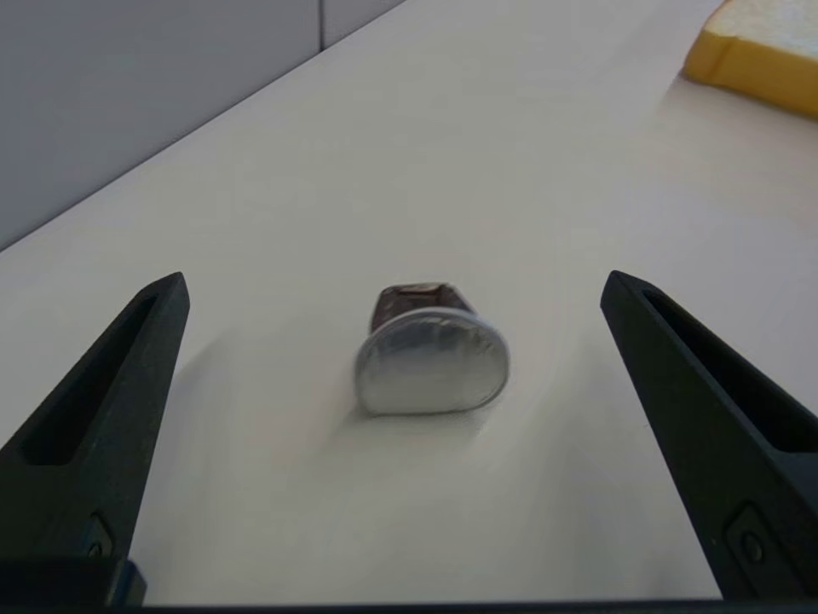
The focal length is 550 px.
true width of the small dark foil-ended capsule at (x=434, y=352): 3.3 centimeters
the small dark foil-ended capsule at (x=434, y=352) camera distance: 12.3 centimeters
